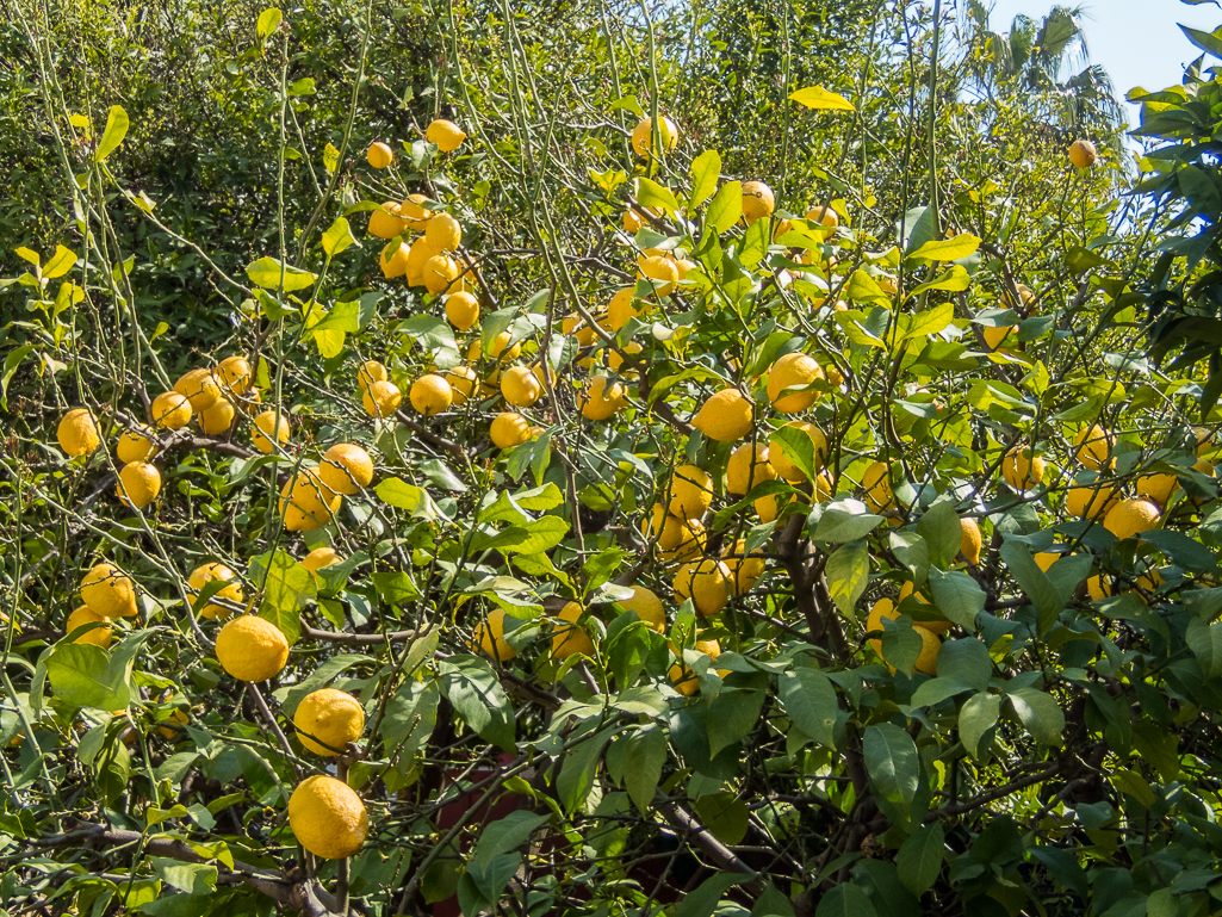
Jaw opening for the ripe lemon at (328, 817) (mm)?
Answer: 60
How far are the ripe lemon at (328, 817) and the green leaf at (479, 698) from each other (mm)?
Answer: 153
